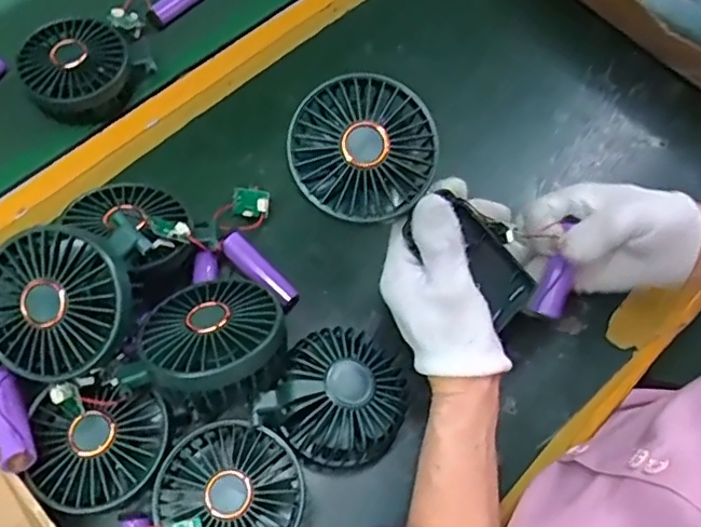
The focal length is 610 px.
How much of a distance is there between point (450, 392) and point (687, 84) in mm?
382

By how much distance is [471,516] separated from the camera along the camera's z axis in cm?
35.8

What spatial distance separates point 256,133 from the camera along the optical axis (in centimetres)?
52.2

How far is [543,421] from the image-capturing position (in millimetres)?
430

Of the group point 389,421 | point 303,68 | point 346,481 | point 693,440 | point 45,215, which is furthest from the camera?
point 303,68

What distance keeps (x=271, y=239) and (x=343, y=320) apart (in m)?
0.085

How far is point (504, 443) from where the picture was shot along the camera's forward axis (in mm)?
419

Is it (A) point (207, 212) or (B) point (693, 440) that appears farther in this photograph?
(A) point (207, 212)

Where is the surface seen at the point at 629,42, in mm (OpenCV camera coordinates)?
(276, -218, 608)

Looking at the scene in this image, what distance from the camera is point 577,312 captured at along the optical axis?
465 mm

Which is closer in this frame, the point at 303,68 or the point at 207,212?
the point at 207,212

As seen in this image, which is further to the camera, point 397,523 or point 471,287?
point 397,523

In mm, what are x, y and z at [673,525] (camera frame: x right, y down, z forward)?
(140, 114, 267)

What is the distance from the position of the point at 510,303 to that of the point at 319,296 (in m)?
0.145

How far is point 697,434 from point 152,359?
0.300 m

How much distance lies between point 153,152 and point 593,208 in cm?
36.3

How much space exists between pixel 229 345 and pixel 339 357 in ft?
0.242

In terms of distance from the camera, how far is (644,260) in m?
0.415

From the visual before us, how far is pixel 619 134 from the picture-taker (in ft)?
1.762

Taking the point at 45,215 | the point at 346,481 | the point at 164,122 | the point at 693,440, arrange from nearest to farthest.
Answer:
the point at 693,440, the point at 346,481, the point at 45,215, the point at 164,122

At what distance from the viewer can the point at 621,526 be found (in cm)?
29.3

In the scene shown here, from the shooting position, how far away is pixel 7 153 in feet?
1.734

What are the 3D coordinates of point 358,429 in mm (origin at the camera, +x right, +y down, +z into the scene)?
(5, 103, 381)
